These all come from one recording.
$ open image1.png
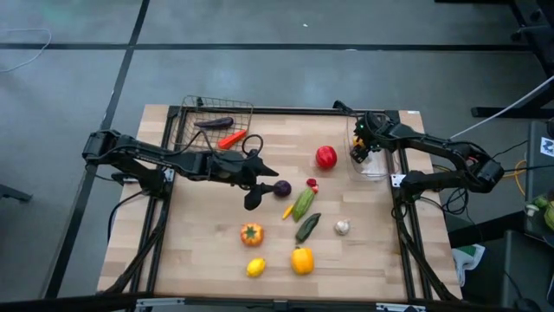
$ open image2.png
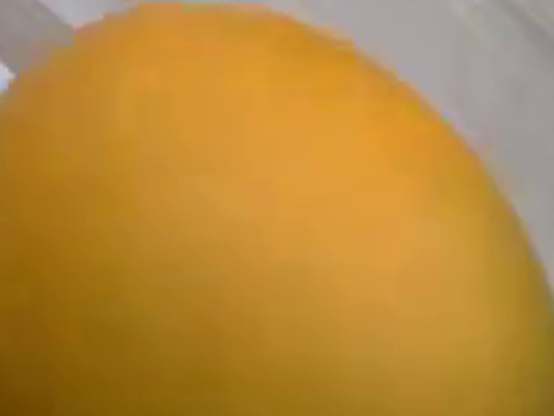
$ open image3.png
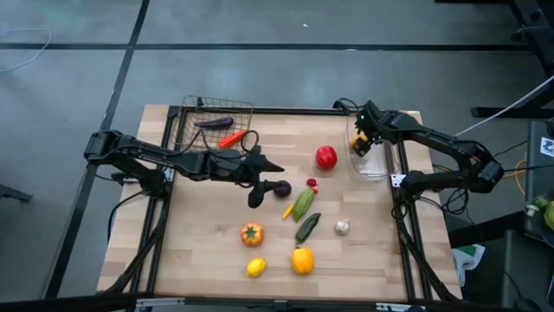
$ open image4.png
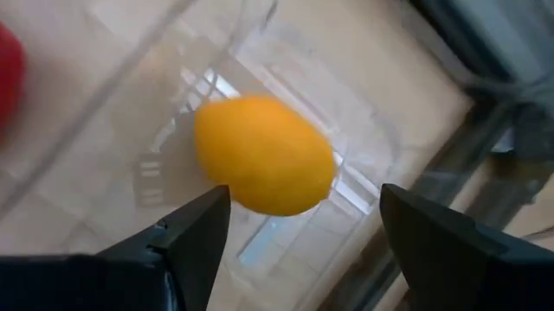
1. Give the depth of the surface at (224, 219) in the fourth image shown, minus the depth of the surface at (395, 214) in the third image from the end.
2.6 cm
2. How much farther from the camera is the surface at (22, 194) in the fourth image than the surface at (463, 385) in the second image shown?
7.9 cm
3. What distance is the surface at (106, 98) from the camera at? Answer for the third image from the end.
About 7.9 cm
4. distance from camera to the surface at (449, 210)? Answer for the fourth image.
About 8.0 cm
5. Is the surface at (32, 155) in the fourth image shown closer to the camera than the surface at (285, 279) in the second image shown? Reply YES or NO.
NO
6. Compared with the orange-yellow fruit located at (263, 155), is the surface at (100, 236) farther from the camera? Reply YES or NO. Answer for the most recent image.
YES
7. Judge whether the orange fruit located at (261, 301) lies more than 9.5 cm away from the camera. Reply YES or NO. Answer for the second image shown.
NO
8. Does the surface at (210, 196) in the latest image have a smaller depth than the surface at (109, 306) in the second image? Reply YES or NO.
NO
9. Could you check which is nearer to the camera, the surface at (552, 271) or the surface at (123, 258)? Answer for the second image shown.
The surface at (123, 258)
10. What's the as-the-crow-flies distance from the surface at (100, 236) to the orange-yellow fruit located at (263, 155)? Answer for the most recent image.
About 11.2 cm
